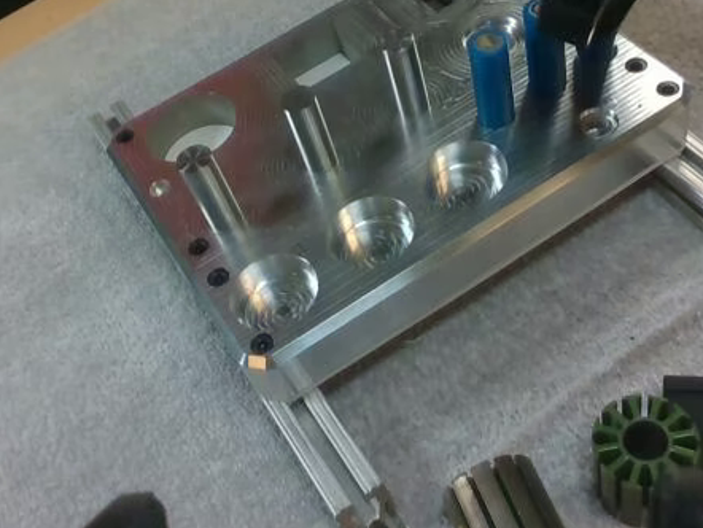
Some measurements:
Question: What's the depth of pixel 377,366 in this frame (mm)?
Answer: 446

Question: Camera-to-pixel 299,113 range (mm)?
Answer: 427

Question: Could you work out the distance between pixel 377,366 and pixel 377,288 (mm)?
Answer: 51

